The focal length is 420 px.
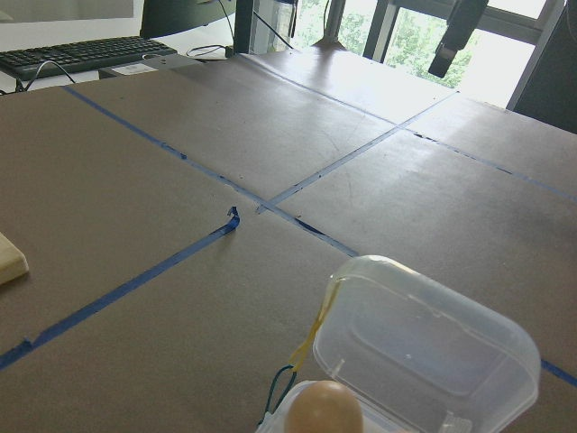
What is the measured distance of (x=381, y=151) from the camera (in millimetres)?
673

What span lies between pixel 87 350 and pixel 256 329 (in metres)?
0.12

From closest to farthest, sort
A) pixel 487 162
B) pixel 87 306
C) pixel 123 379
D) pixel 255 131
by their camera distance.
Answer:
pixel 123 379 → pixel 87 306 → pixel 255 131 → pixel 487 162

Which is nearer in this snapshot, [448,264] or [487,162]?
[448,264]

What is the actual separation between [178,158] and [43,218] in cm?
18.3

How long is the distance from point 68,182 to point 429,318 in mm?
393

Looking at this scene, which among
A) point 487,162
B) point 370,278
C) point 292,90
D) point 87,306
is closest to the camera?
point 370,278

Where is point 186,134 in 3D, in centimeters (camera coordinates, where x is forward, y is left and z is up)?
(58.8, 14.4, 11.8)

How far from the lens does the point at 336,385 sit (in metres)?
0.25

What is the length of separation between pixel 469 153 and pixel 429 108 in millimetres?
208

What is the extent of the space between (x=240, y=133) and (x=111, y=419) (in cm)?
44.4

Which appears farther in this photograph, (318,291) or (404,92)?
(404,92)

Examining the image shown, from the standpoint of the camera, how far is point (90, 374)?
278 mm

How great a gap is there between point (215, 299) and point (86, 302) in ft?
0.33

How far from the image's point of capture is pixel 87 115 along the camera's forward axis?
576 millimetres

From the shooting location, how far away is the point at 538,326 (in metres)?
0.41

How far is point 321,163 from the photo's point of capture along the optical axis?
0.60 metres

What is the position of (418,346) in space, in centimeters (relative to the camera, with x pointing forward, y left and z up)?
(24.0, -7.4, -7.3)

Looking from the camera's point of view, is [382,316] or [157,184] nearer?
[382,316]

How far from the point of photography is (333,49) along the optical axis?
1.20m

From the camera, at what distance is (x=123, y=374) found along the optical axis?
0.929ft

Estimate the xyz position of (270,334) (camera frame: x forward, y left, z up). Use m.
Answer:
(0.335, 0.015, -0.092)

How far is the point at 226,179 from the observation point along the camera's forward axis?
51.1cm
